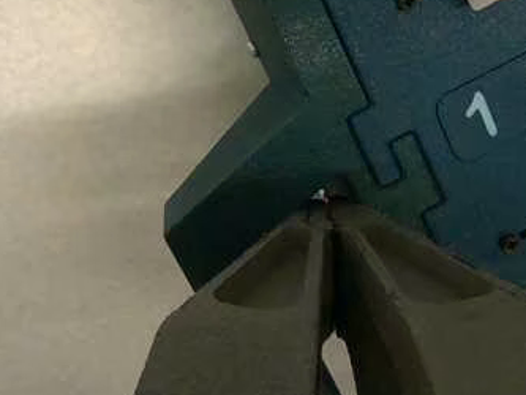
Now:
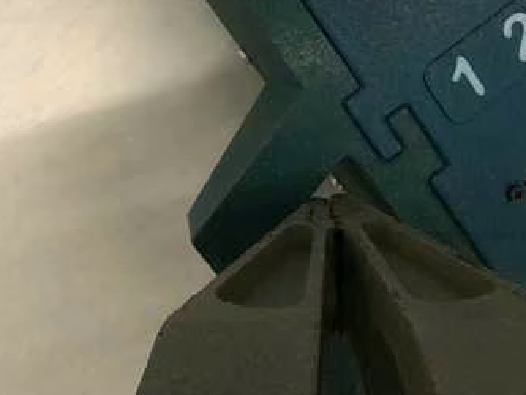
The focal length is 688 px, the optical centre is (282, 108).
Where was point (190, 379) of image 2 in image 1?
on the gripper
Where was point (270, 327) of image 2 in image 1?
on the gripper
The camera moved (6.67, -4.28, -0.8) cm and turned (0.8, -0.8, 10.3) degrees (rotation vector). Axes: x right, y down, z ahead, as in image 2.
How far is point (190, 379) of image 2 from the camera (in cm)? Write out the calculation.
Same point in image 1: it moves with the camera, so can't triangulate
Depth by eye ≈ 7.2 cm
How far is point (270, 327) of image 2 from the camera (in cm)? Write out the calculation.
Same point in image 1: it moves with the camera, so can't triangulate
Depth by eye ≈ 8.2 cm
